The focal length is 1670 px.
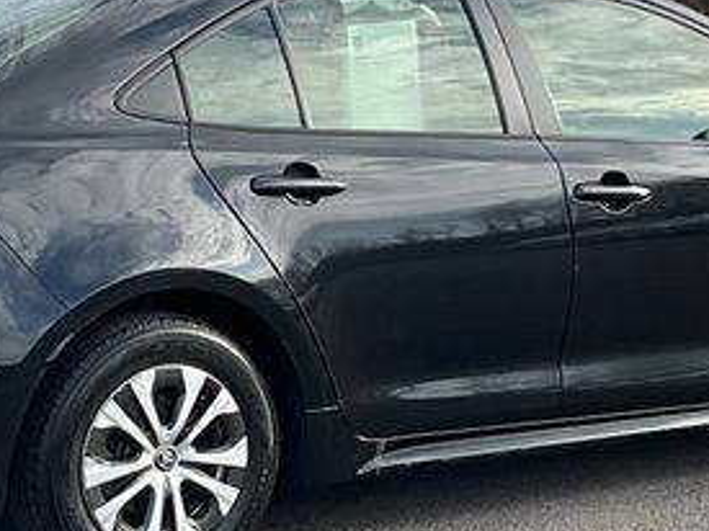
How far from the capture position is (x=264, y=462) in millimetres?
4276

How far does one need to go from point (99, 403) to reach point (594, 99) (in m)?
1.77

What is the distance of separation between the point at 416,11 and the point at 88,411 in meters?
1.51

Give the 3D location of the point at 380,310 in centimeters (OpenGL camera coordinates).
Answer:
(7, -12, -441)

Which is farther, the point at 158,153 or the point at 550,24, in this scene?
the point at 550,24

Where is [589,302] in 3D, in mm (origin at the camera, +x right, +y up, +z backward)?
(661, -105, -4746)

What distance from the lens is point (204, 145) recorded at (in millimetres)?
4207

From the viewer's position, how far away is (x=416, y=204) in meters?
4.45

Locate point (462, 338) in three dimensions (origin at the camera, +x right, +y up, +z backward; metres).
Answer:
(0.29, -0.20, -4.56)

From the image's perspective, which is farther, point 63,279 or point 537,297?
point 537,297

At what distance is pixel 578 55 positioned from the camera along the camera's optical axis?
490cm

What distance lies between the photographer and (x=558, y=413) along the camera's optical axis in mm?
4769

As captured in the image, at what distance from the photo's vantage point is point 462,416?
181 inches

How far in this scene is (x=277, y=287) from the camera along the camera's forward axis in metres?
4.22

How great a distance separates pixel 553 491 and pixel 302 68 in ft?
5.16

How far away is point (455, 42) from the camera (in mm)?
4721

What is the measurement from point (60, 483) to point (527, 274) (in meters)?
1.42

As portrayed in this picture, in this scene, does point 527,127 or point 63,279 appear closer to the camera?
point 63,279

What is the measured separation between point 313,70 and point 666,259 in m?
1.20

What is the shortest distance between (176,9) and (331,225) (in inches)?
27.2

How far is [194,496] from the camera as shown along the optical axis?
4.21 metres
